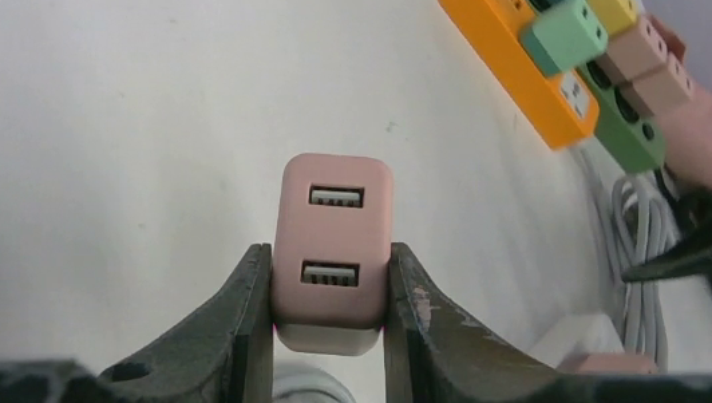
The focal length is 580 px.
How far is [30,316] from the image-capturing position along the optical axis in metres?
0.199

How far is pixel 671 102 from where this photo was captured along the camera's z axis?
0.487 meters

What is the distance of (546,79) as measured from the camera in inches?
16.76

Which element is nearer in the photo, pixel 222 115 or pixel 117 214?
pixel 117 214

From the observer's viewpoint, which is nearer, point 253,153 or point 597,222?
point 253,153

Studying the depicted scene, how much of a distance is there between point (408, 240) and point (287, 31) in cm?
13.5

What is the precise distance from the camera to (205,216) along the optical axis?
252 mm

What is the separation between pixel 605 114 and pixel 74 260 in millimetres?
437

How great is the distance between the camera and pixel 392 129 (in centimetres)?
34.7

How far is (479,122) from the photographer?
408 mm

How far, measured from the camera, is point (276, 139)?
0.288 metres

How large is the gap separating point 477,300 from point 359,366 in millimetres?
102

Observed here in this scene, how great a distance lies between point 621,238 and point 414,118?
22.9 cm

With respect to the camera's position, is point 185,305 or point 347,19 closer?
point 185,305

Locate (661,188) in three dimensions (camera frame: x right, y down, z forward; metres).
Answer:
(0.295, -0.013, 0.564)

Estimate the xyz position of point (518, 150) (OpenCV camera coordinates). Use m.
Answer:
(0.120, -0.038, 0.431)

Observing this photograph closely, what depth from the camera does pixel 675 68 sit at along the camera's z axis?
18.84 inches

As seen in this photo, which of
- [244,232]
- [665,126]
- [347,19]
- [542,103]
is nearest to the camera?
[244,232]

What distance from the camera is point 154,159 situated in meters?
0.244

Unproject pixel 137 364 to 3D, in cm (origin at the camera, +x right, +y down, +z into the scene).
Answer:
(-3.0, 2.2, 7.8)

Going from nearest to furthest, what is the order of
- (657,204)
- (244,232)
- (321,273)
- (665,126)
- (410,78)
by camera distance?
1. (321,273)
2. (244,232)
3. (410,78)
4. (657,204)
5. (665,126)

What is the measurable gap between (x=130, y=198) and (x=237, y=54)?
97 millimetres

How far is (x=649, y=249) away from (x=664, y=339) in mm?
70
